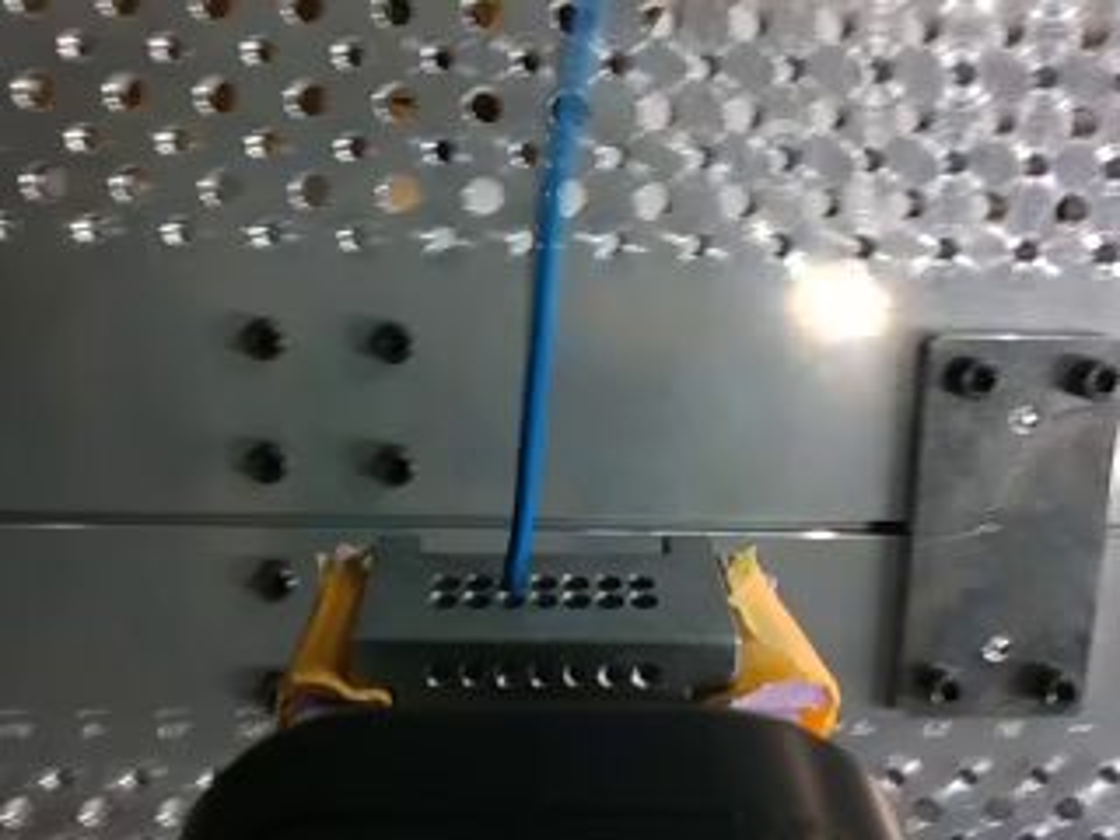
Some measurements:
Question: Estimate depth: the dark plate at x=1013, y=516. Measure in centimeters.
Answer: It's roughly 26.4 cm from the lens.

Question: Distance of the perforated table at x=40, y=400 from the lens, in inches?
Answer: Roughly 9.9 in.

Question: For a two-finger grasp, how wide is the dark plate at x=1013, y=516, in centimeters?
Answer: Maybe 5.0 cm.

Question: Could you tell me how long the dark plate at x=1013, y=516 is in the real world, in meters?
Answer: close to 0.098 m

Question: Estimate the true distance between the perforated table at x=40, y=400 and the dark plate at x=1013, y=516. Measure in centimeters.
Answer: My estimate is 23.9 cm.

